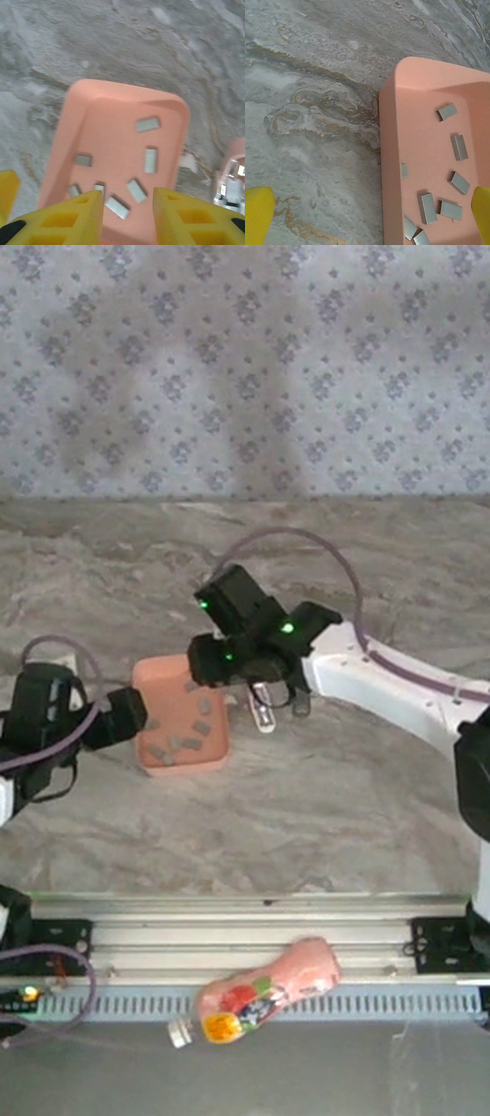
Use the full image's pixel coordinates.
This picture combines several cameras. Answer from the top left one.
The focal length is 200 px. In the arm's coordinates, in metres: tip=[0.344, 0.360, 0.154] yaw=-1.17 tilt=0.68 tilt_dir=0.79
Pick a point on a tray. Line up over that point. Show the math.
Tray: pixel (115, 109)
Where the gripper would land: (163, 175)
Gap right in the image ≈ -0.054 m
Gap up in the image ≈ 0.078 m
Image right, in the arm's axes = (cos(yaw), sin(yaw)) = (cos(-1.17), sin(-1.17)) = (0.390, -0.921)
Image up, in the arm's axes = (-sin(yaw), cos(yaw)) = (0.921, 0.390)
Move = gap right · image right + gap up · image up = -0.054 · (0.390, -0.921) + 0.078 · (0.921, 0.390) = (0.051, 0.080) m
Target = tip + move = (0.344, 0.360) + (0.051, 0.080) = (0.395, 0.440) m
Length of the move = √(0.051² + 0.080²) = 0.095 m
Lined up before the move (within 0.02 m)? 0.095 ≥ 0.02, so no
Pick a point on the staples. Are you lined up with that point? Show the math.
Staples: pixel (150, 160)
Where the gripper would land: (163, 175)
Gap right in the image ≈ -0.013 m
Gap up in the image ≈ 0.018 m
Image right, in the arm's axes = (cos(yaw), sin(yaw)) = (cos(-1.17), sin(-1.17)) = (0.390, -0.921)
Image up, in the arm's axes = (-sin(yaw), cos(yaw)) = (0.921, 0.390)
Move = gap right · image right + gap up · image up = -0.013 · (0.390, -0.921) + 0.018 · (0.921, 0.390) = (0.012, 0.019) m
Target = tip + move = (0.344, 0.360) + (0.012, 0.019) = (0.356, 0.379) m
Length of the move = √(0.012² + 0.019²) = 0.022 m
Lined up (within 0.02 m)? 0.022 ≥ 0.02, so no
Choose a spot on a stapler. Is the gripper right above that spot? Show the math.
Stapler: pixel (238, 172)
Where the gripper would land: (163, 175)
Gap right in the image ≈ 0.070 m
Gap up in the image ≈ 0.004 m
Image right, in the arm's axes = (cos(yaw), sin(yaw)) = (cos(-1.17), sin(-1.17)) = (0.390, -0.921)
Image up, in the arm's axes = (-sin(yaw), cos(yaw)) = (0.921, 0.390)
Move = gap right · image right + gap up · image up = 0.070 · (0.390, -0.921) + 0.004 · (0.921, 0.390) = (0.031, -0.063) m
Target = tip + move = (0.344, 0.360) + (0.031, -0.063) = (0.375, 0.297) m
Length of the move = √(0.031² + (-0.063)²) = 0.070 m
Lined up (within 0.02 m)? 0.070 ≥ 0.02, so no
